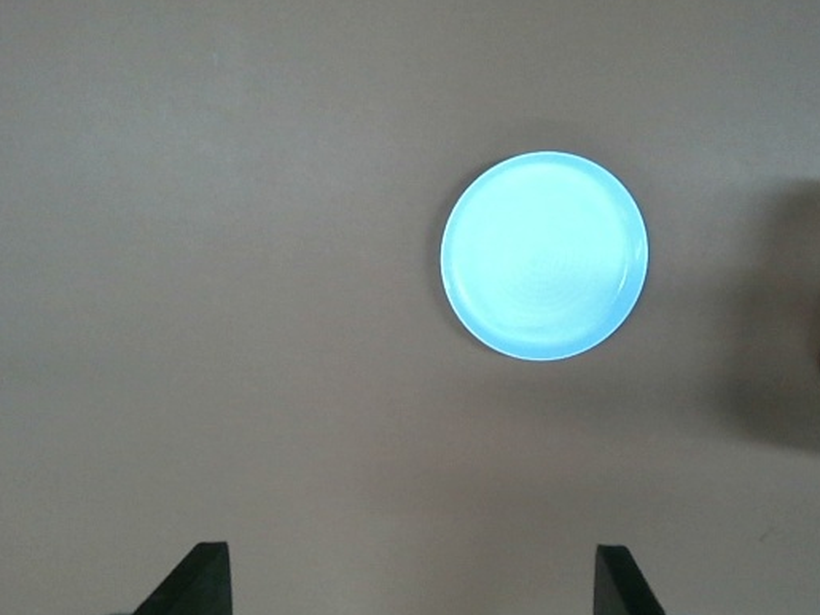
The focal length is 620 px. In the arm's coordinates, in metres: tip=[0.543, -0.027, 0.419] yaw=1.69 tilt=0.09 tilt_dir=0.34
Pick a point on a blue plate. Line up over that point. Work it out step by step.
Blue plate: at (546, 235)
Going straight down, the gripper lands at: (430, 333)
Offset right in the picture: about 0.107 m
Offset up in the picture: about 0.089 m
Picture right, in the arm's axes = (cos(yaw), sin(yaw)) = (cos(1.69), sin(1.69)) = (-0.119, 0.993)
Picture up, in the arm's axes = (-sin(yaw), cos(yaw)) = (-0.993, -0.119)
Move = offset right * picture right + offset up * picture up = 0.107 * (-0.119, 0.993) + 0.089 * (-0.993, -0.119) = (-0.101, 0.096) m
New position = tip + move = (0.543, -0.027) + (-0.101, 0.096) = (0.442, 0.069) m
Distance to move = sqrt((-0.101)^2 + 0.096^2) = 0.139 m
Already lined up (within 0.02 m)? 0.139 >= 0.02, so no
